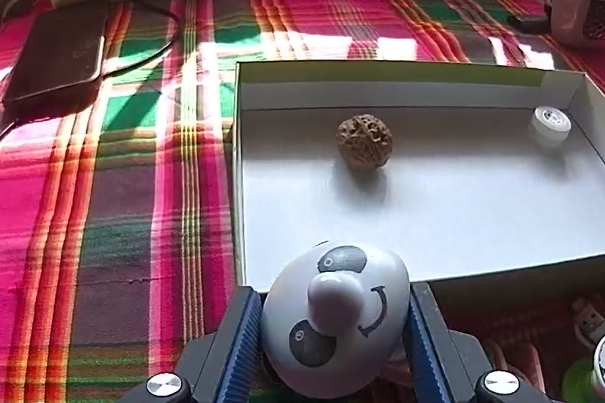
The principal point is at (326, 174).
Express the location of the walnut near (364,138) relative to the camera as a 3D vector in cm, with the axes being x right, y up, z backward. (1.8, 2.2, -22.8)
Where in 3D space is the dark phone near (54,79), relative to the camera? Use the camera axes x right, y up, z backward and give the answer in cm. (-18.5, 7.0, -26.0)
